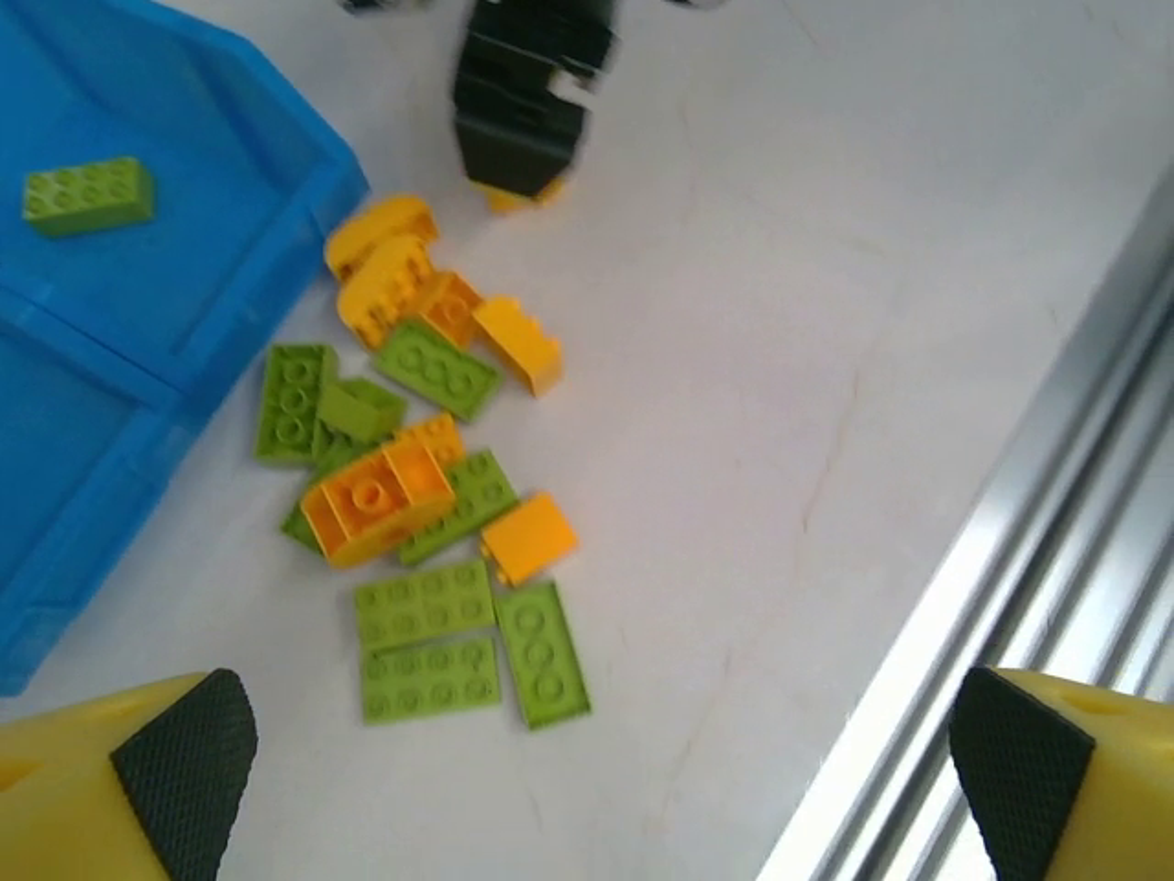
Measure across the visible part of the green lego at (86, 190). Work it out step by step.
Physical size ≈ 3.6 cm
Endpoints: (82, 165), (93, 231)
Size in the image = sqrt((93 - 82)^2 + (231 - 165)^2) = 67 px
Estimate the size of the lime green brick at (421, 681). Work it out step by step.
Physical size ≈ 6.4 cm
Endpoints: (362, 690), (496, 671)
Size in the image = sqrt((496 - 362)^2 + (690 - 671)^2) = 135 px
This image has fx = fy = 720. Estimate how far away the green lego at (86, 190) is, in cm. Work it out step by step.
Distance from the camera = focal length * physical size / size in the image = 720 * 3.6 / 67 = 38.7 cm
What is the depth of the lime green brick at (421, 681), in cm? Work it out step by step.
Distance from the camera = focal length * physical size / size in the image = 720 * 6.4 / 135 = 34.1 cm
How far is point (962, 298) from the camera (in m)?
0.41
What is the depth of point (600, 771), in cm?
33.2
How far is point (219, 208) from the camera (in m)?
0.43
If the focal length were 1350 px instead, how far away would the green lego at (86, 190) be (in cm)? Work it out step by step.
Distance from the camera = focal length * physical size / size in the image = 1350 * 3.6 / 67 = 72.5 cm
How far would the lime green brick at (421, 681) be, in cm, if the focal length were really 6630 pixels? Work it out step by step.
Distance from the camera = focal length * physical size / size in the image = 6630 * 6.4 / 135 = 314.3 cm
